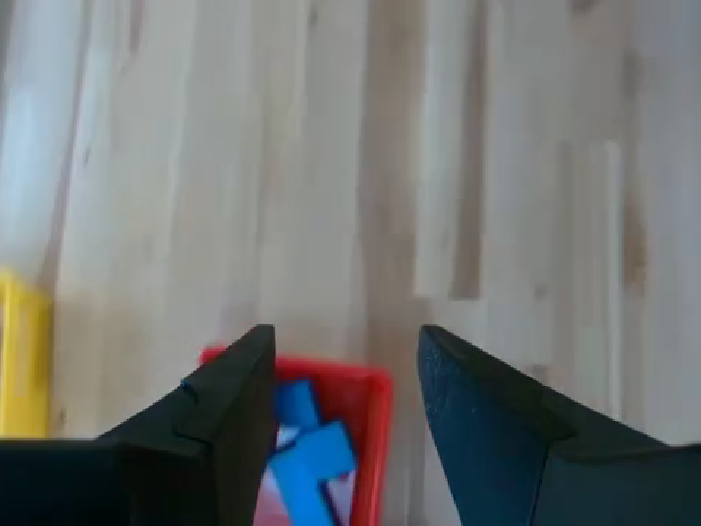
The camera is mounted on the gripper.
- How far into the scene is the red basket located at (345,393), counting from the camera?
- 321 mm.
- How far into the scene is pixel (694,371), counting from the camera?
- 323 mm.
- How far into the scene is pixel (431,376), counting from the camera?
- 99 mm.
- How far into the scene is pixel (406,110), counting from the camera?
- 349 mm.
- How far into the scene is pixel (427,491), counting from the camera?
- 319 mm.
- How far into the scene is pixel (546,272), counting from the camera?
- 334 mm.
